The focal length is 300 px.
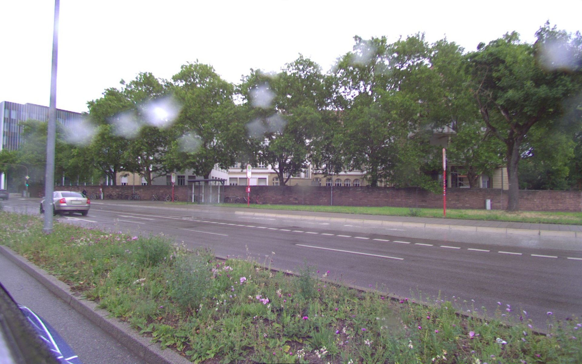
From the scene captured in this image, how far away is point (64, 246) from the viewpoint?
6.19 m

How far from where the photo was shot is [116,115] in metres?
39.3

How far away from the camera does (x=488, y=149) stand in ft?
98.2

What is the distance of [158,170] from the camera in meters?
48.2

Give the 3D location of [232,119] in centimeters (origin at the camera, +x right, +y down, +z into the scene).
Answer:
(-577, -634, 3194)

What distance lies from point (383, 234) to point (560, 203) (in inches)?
1355

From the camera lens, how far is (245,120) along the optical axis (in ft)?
107

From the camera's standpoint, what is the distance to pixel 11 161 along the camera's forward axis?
181ft

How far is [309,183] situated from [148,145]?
3683 cm

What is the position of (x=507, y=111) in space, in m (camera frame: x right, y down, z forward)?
(14.04, -4.29, 19.18)

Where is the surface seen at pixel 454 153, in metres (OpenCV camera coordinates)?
(16.68, -2.68, 30.07)

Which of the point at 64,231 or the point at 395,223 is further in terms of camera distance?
the point at 395,223

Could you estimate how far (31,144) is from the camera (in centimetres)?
6067

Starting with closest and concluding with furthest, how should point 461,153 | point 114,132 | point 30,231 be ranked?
point 30,231
point 461,153
point 114,132

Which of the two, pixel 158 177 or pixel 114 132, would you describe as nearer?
pixel 114 132

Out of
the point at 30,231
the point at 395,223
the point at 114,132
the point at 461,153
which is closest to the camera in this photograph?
the point at 30,231

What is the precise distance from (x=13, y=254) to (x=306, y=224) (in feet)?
37.3

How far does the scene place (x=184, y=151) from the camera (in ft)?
109

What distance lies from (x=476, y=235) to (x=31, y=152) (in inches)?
2886

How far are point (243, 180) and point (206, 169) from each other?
113 ft

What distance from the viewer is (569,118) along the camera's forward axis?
1578cm

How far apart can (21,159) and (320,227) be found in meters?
64.4
